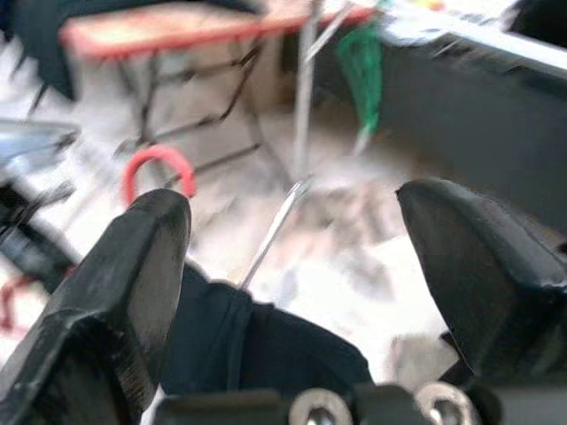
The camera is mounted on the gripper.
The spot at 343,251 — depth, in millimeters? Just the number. 1209
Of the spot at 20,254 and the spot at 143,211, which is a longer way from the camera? spot at 20,254
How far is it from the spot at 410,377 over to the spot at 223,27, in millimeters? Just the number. 967
